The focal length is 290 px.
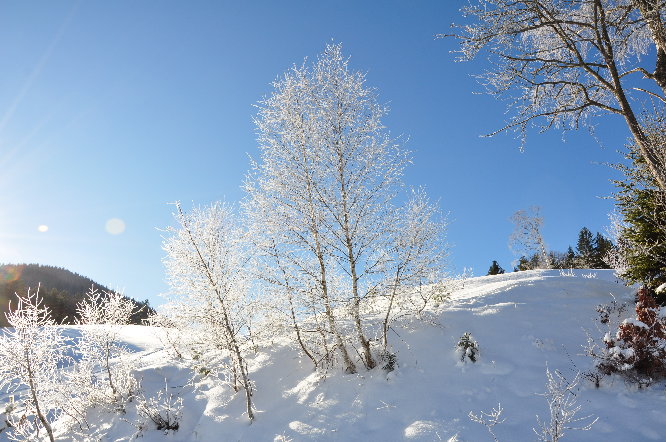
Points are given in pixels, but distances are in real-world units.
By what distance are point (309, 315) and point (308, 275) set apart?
33.0 inches

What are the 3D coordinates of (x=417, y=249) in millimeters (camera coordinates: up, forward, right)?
(-598, 6094, 1798)

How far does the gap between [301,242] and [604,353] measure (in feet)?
17.9

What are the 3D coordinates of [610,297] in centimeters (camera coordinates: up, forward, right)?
(-180, 674, 652)

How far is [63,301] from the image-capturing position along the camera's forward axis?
29.1 m

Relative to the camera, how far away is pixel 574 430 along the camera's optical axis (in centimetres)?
369

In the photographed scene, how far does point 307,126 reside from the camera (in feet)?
20.7

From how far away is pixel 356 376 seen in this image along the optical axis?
5.89 m

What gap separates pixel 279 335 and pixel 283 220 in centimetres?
289

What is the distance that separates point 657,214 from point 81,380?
14316mm

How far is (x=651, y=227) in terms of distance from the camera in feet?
20.4

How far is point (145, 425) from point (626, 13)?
14.3 meters

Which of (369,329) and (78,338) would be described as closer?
(369,329)

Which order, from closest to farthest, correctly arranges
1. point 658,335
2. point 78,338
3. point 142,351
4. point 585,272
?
point 658,335
point 78,338
point 585,272
point 142,351

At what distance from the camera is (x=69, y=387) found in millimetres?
7293

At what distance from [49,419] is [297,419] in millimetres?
7666

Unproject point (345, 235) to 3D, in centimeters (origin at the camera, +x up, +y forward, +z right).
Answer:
(-30, 599, 27)

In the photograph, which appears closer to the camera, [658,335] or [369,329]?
[658,335]

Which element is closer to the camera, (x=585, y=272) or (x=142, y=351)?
(x=585, y=272)

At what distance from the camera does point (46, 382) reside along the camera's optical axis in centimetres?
753

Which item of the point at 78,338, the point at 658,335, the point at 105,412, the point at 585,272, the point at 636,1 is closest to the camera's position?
the point at 658,335

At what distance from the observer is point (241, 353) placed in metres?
8.69

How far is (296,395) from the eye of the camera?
6051 mm
